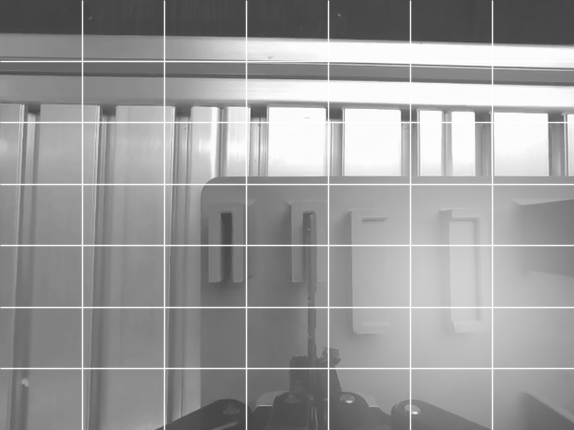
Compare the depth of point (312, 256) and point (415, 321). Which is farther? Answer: point (415, 321)
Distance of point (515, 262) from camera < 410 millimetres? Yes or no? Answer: yes
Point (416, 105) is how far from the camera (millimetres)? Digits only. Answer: 192
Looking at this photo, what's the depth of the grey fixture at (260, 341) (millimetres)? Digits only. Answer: 179
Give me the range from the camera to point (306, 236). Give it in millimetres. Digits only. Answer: 166
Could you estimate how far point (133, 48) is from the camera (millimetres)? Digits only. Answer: 188
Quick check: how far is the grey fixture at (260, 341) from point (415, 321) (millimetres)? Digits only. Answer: 77
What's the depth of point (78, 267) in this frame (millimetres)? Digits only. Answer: 185
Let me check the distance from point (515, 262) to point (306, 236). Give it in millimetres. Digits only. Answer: 108
